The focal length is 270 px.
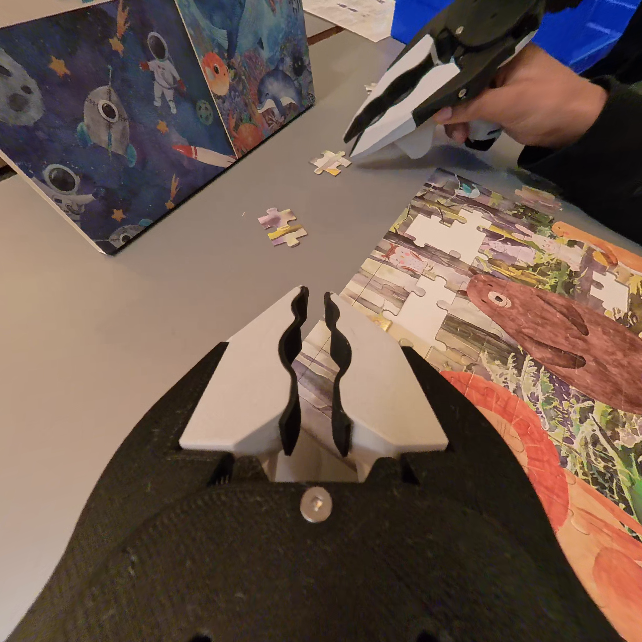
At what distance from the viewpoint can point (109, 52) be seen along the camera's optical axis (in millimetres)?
166

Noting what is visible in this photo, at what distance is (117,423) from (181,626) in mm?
148

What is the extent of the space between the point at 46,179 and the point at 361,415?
0.223m

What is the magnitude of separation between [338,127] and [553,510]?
38.7 centimetres

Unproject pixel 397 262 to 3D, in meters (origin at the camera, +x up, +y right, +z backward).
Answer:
(0.049, 0.064, -0.225)

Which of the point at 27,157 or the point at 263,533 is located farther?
the point at 27,157

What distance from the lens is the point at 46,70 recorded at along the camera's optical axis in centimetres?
14.7

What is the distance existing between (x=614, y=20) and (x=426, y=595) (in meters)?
0.736

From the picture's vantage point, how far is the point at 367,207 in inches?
9.99

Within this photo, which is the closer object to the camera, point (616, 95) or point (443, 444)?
point (443, 444)

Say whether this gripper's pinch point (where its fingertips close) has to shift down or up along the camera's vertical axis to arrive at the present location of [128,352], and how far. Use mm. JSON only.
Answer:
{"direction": "down", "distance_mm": 34}

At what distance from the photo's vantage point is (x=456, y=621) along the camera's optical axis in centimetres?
3.8

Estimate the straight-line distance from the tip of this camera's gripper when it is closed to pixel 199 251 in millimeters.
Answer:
120

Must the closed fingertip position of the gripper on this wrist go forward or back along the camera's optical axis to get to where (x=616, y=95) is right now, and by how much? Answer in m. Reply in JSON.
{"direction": "forward", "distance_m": 0.066}

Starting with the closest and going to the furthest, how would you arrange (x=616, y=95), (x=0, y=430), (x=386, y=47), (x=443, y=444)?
(x=443, y=444), (x=0, y=430), (x=616, y=95), (x=386, y=47)

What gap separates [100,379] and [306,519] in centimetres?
17.1

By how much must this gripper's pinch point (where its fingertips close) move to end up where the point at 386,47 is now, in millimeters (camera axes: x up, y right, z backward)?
(431, 107, -287)

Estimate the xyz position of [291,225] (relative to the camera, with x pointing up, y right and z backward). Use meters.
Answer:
(0.083, -0.026, -0.234)

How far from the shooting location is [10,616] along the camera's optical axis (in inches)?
4.45

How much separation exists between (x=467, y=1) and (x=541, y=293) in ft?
0.776

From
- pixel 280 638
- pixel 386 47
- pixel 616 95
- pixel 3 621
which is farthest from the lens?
pixel 386 47

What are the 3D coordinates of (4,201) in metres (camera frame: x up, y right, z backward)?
(0.096, -0.255, -0.217)

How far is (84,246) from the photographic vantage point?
205 mm

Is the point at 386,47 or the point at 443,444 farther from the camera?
the point at 386,47

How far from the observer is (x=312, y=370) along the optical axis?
0.175 m

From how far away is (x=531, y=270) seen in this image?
9.14 inches

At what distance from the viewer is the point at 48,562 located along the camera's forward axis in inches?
4.79
